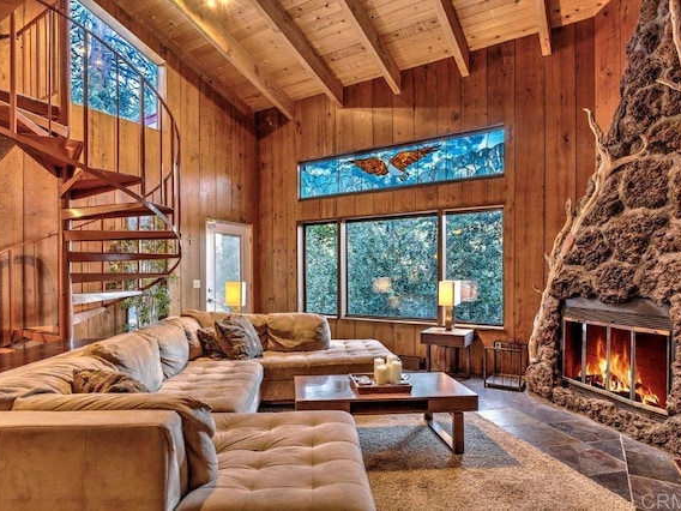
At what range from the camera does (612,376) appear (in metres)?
3.36

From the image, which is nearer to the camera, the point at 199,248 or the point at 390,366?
the point at 390,366

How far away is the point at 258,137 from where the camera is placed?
6.54 m

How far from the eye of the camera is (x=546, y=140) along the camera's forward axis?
4.51 metres

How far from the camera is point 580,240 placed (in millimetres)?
3668

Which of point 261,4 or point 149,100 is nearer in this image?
point 261,4

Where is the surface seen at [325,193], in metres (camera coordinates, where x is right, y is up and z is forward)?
(-0.21, 0.86, 5.94)

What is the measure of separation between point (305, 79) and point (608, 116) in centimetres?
361

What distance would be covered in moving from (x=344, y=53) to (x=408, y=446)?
4.46 m

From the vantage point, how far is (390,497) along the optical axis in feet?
7.23

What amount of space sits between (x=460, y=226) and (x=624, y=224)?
191 centimetres

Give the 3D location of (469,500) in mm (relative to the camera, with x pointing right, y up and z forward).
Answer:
(656, -1251, 2178)

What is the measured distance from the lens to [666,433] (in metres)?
2.81

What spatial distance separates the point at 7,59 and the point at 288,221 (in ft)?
11.7

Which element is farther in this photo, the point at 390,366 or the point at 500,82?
the point at 500,82

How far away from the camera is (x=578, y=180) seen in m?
4.36

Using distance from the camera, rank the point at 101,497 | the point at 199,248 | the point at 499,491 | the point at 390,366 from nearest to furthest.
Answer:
the point at 101,497 < the point at 499,491 < the point at 390,366 < the point at 199,248

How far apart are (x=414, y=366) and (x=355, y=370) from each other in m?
1.72

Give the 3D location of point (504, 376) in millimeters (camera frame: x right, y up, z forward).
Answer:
(1755, -1295, 4596)

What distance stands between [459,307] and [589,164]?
2006mm

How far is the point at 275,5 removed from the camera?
4.46 m

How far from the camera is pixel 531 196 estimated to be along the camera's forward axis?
4.58 metres

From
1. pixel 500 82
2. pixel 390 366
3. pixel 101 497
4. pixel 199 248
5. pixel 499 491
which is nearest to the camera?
pixel 101 497
